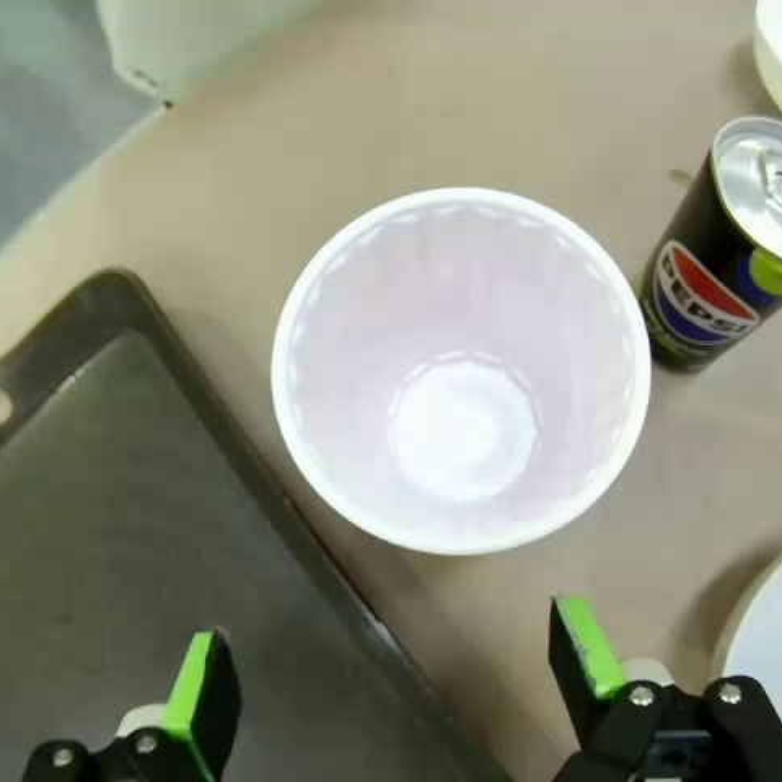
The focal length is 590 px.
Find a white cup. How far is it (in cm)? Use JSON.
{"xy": [460, 365], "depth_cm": 25.1}
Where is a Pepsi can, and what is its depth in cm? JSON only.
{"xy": [735, 245], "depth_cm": 13.6}
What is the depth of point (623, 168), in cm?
25.9
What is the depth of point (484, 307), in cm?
20.9
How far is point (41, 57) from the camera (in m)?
1.39
